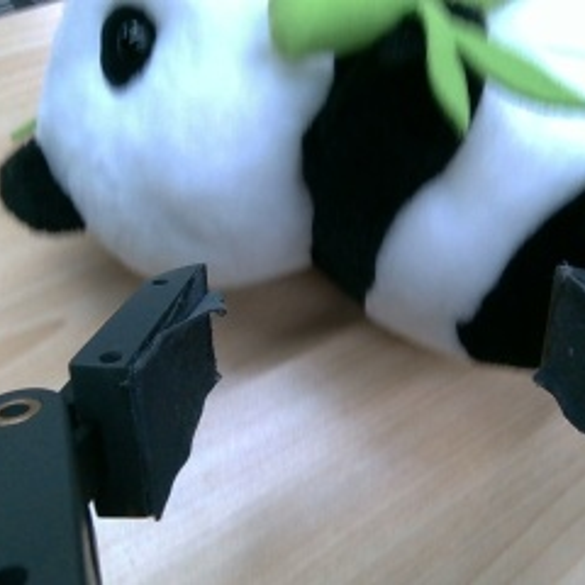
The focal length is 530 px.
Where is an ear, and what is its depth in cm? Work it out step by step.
Position in the image: (35, 198)
Endpoints: (10, 157), (54, 230)
Size in the image = √((54 - 10)² + (230 - 157)²) = 85 px
True size ≈ 2.7 cm
Depth = focal length × true size / size in the image = 530 × 2.7 / 85 = 16.8 cm
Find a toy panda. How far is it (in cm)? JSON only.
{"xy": [237, 157], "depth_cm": 14.4}
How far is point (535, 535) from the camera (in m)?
0.176
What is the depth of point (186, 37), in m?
0.140
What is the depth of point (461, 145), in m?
0.131
